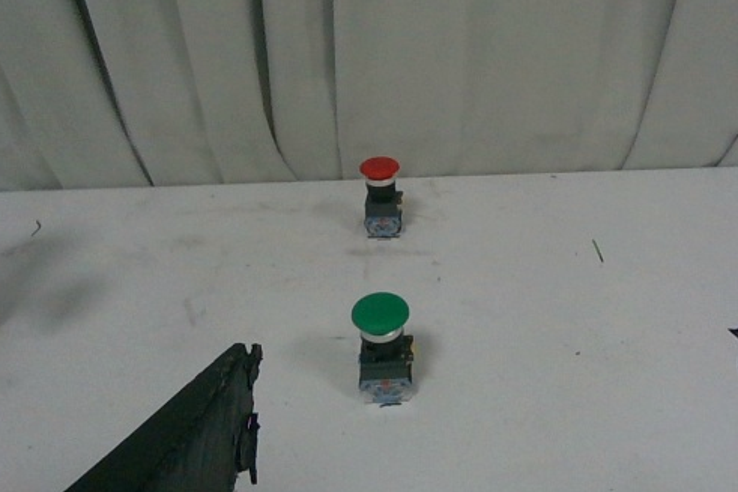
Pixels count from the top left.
| the green button at [379, 346] alignment move from the gripper's centerline (millimeters; use signs: + is right and up) | [-40, -204] |
| the green button at [379, 346] along-axis offset from the gripper tips (millimeters) | 221 |
